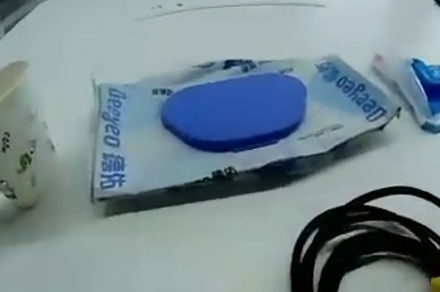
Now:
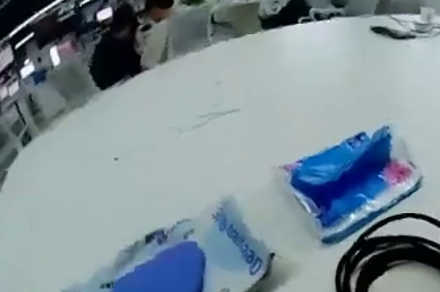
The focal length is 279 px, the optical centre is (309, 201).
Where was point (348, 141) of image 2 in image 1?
[433, 64]
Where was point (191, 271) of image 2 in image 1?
[290, 100]
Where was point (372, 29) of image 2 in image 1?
[435, 0]
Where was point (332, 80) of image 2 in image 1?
[407, 20]
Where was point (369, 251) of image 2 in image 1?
moved
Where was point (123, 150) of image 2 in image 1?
[184, 1]
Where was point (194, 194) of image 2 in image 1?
[281, 47]
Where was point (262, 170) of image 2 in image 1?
[355, 53]
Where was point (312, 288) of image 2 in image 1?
[417, 158]
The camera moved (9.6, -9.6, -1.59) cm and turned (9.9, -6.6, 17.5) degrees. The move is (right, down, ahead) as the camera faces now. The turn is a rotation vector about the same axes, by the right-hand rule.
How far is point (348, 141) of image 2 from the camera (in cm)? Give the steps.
In image 1: (433, 64)
Lens distortion: too large to triangulate
Depth by eye ≈ 33.2 cm
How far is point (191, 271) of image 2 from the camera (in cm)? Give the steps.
In image 1: (290, 100)
Lens distortion: too large to triangulate
Depth by eye ≈ 22.0 cm
